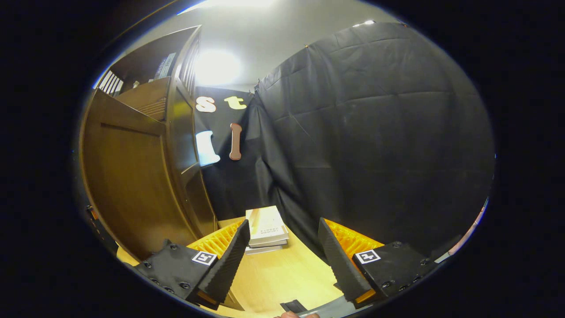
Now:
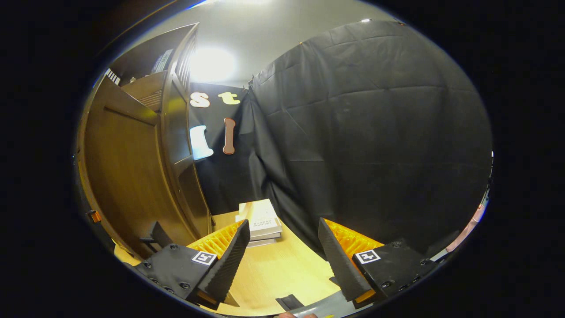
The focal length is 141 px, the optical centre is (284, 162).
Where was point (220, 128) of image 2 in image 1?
[227, 133]
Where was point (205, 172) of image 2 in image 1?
[211, 179]
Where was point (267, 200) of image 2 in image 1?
[274, 207]
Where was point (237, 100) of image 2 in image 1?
[243, 105]
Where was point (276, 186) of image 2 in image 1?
[283, 192]
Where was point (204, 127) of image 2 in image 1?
[210, 132]
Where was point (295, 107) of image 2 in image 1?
[302, 112]
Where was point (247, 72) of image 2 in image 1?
[253, 76]
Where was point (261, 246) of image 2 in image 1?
[267, 252]
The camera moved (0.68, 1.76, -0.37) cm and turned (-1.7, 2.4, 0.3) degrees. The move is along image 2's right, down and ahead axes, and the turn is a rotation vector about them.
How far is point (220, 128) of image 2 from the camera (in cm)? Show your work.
Same point in image 1: (227, 133)
Lens distortion: too large to triangulate
Depth by eye ≈ 92.9 cm
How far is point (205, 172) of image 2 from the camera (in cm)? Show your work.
Same point in image 1: (211, 179)
Lens distortion: too large to triangulate
Depth by eye ≈ 75.2 cm
